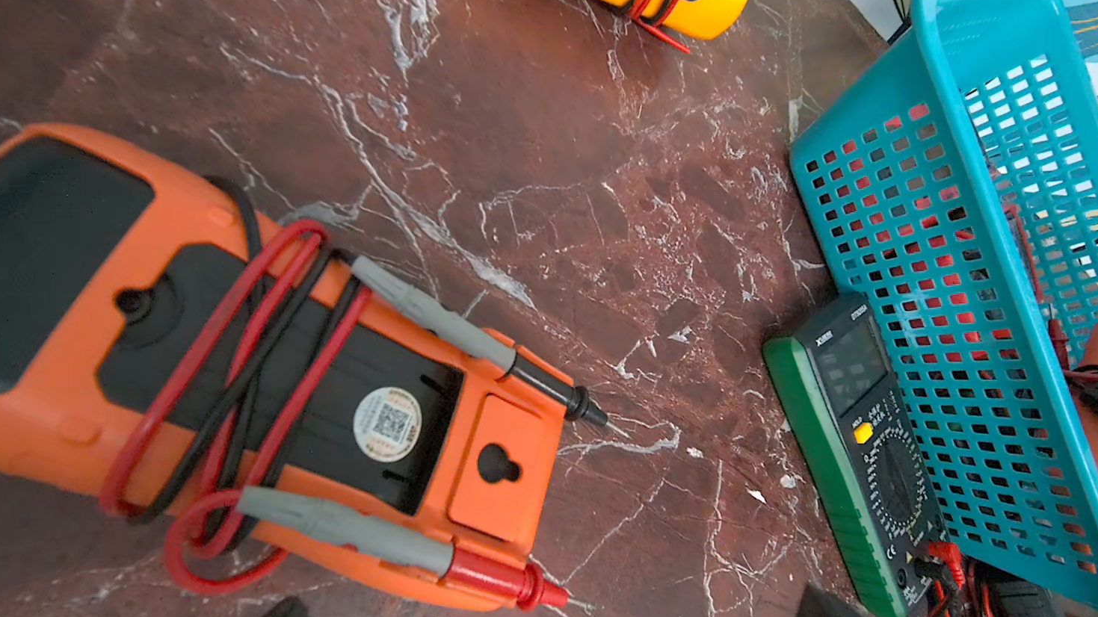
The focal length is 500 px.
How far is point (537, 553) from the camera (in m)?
0.21
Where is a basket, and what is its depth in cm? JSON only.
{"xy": [895, 194], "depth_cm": 28.8}
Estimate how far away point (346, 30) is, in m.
0.20
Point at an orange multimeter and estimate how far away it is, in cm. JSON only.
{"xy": [22, 322], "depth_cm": 10.8}
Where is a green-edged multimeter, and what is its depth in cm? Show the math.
Location: (835, 381)
Edges: (811, 318), (918, 598)
Apparent size = √((918 - 811)² + (598 - 318)²) = 300 px
Real size ≈ 16.7 cm
Depth = focal length · real size / apparent size = 500 · 16.7 / 300 = 27.8 cm
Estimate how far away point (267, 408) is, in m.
0.13
